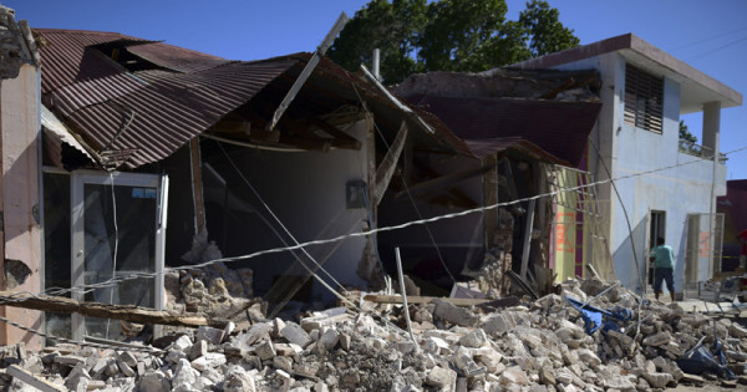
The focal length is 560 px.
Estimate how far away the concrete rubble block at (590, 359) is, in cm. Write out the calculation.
Endpoints: (578, 348), (598, 366)
True size ≈ 28.9 cm
Size in pixels = √((598 - 578)² + (366 - 348)²) = 27 px
Distance = focal length × true size / size in pixels = 560 × 28.9 / 27 = 599.4 cm
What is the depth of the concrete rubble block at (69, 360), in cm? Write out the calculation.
Endpoints: (53, 359), (85, 361)
True size ≈ 24.1 cm
Size in pixels = √((85 - 53)² + (361 - 359)²) = 32 px
Distance = focal length × true size / size in pixels = 560 × 24.1 / 32 = 421.8 cm
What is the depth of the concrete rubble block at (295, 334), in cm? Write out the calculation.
Endpoints: (284, 324), (308, 344)
True size ≈ 25.3 cm
Size in pixels = √((308 - 284)² + (344 - 324)²) = 31 px
Distance = focal length × true size / size in pixels = 560 × 25.3 / 31 = 457.0 cm
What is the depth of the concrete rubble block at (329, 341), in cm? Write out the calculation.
Endpoints: (337, 330), (319, 351)
True size ≈ 22.1 cm
Size in pixels = √((337 - 319)² + (351 - 330)²) = 28 px
Distance = focal length × true size / size in pixels = 560 × 22.1 / 28 = 442.0 cm
